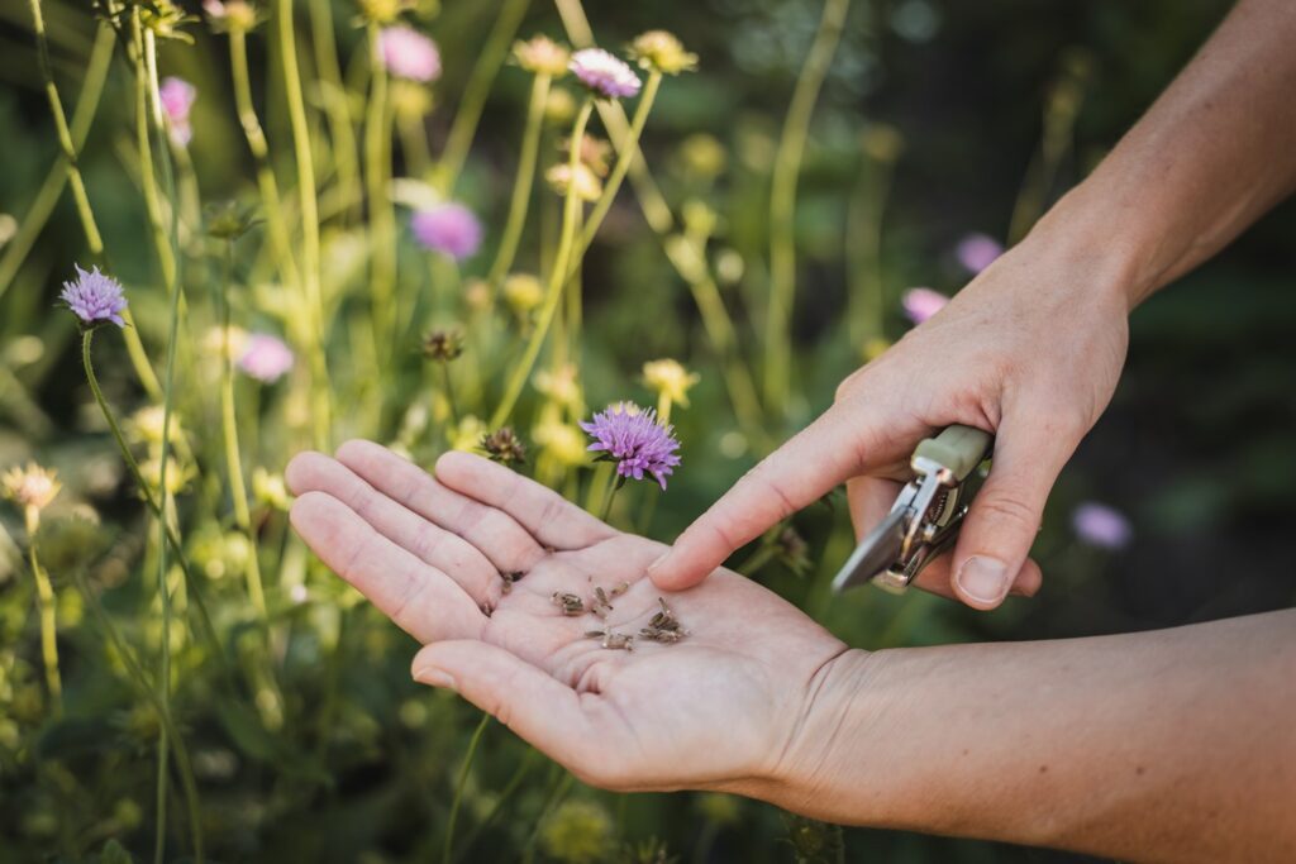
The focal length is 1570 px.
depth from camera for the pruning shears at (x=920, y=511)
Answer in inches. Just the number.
18.6

